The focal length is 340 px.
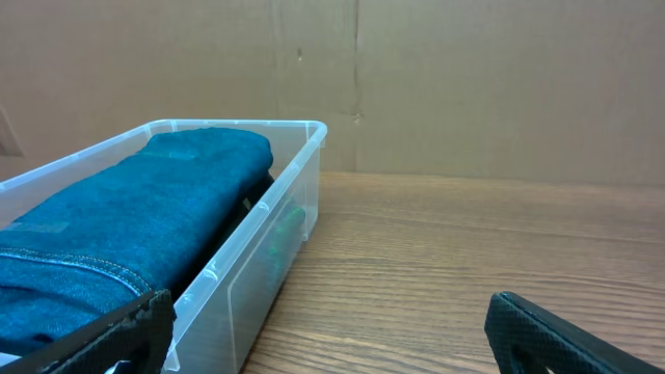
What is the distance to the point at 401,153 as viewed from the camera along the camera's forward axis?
621 mm

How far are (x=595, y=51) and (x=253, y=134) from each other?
0.516 meters

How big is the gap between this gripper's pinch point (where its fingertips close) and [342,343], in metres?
0.235

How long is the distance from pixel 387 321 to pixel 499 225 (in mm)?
236

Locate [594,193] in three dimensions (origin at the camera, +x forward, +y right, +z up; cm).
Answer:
(53.1, 42.2, -1.3)

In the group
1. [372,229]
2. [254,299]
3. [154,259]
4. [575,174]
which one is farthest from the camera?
[575,174]

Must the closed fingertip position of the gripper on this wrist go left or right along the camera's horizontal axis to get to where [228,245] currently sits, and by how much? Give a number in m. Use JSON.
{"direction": "left", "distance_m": 0.064}

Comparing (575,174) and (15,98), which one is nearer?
(575,174)

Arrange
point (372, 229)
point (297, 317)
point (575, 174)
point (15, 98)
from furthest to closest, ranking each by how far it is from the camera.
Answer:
1. point (15, 98)
2. point (575, 174)
3. point (372, 229)
4. point (297, 317)

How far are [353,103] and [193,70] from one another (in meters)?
0.312

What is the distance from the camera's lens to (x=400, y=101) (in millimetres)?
586

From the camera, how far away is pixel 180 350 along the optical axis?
0.549 ft

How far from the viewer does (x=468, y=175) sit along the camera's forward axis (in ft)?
2.005

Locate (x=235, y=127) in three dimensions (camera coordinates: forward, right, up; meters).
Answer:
(0.492, -0.138, 0.085)

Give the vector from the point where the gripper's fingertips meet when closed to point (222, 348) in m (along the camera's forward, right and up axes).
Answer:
(0.133, -0.072, -0.076)

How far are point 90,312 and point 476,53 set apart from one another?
57.7cm

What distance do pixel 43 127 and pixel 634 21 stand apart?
1.132 meters

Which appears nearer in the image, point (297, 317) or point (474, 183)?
point (297, 317)

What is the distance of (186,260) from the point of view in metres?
0.255

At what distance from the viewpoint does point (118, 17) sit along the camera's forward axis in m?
0.622

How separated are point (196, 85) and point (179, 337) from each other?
586 mm

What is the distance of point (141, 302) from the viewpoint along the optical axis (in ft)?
0.268

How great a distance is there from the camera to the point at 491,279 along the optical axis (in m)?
0.367

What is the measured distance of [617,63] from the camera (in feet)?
1.632

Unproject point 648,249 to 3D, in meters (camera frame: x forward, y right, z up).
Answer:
(0.401, 0.383, -0.077)

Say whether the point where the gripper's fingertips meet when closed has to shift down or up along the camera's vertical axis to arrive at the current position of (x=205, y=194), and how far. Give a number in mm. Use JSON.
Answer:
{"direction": "up", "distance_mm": 27}

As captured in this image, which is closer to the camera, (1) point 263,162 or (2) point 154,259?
(2) point 154,259
